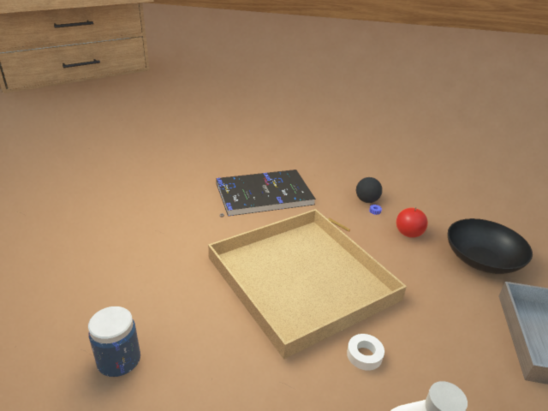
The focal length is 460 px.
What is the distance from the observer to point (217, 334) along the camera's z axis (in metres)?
0.804

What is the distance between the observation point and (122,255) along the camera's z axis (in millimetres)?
966

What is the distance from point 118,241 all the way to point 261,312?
394 millimetres

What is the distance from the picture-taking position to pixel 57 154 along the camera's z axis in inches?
51.85

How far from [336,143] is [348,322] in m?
0.762

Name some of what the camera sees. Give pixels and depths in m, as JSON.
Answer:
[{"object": "book", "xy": [264, 192], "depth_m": 1.165}, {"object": "ball", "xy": [369, 190], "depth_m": 1.135}, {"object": "tray", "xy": [304, 280], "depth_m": 0.924}]

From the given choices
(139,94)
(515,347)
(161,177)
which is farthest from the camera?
(139,94)

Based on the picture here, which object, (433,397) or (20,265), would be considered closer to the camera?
(433,397)

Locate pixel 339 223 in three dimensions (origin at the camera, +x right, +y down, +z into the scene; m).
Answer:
(0.156, 0.044, 1.086)

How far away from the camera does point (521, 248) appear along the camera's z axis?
3.278ft

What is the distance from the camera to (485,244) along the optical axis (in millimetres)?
1046

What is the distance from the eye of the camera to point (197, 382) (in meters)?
0.723

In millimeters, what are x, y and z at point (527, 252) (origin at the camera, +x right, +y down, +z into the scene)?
(544, 100, 979)

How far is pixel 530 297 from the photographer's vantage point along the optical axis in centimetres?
89.8

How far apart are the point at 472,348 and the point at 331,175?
62.0 cm

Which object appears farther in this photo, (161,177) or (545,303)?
(161,177)

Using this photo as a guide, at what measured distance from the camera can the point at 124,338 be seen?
2.265ft

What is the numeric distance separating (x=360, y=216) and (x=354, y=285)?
255 millimetres
